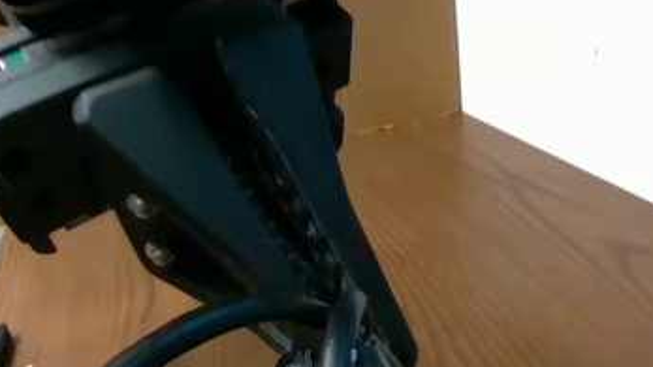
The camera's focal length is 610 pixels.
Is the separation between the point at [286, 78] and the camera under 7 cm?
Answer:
No
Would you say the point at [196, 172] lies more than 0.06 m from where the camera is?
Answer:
Yes
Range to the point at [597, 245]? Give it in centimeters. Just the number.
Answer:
65.8
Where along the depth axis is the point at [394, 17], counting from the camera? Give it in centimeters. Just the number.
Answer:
103.1
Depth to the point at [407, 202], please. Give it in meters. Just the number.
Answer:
0.819
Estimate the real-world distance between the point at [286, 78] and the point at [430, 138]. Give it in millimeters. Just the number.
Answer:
916
